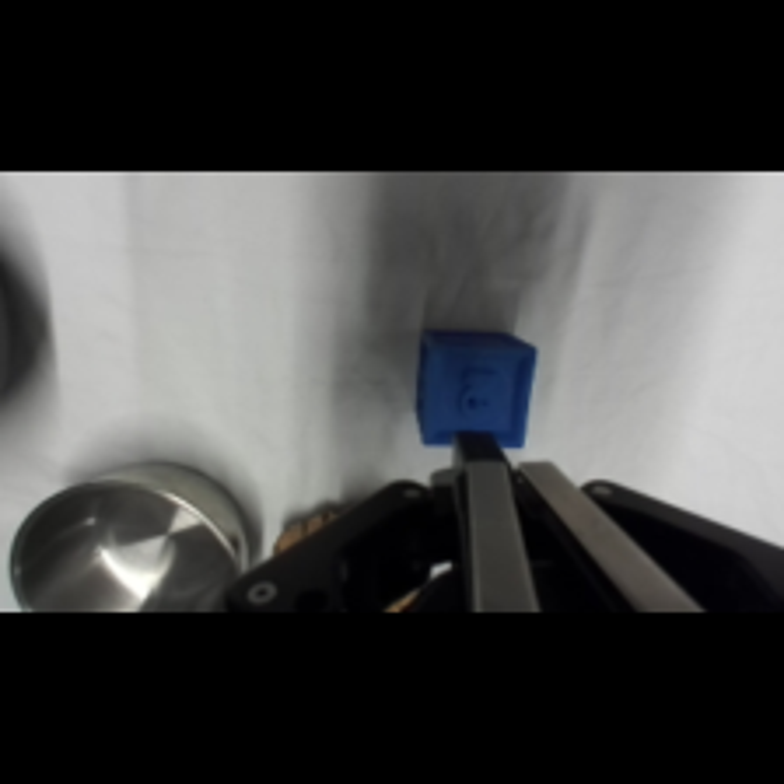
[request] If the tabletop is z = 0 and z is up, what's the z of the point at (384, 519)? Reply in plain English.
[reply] The point at (384, 519) is 17.2 centimetres above the tabletop.
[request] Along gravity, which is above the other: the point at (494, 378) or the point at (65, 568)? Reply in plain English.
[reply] Of the point at (494, 378) and the point at (65, 568), the point at (494, 378) is higher.
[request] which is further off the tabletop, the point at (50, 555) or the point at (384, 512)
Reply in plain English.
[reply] The one that's higher is the point at (384, 512).
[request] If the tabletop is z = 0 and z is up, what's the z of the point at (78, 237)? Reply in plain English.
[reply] Relative to the tabletop, the height of the point at (78, 237) is 0.0 centimetres.
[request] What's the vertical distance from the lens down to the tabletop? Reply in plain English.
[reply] The lens's height over the tabletop is 26.1 centimetres.
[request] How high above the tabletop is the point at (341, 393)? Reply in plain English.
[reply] The point at (341, 393) is 0.0 centimetres above the tabletop.
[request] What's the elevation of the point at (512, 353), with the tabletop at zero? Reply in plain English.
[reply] Measured up from the tabletop, the point at (512, 353) is at 4.9 centimetres.
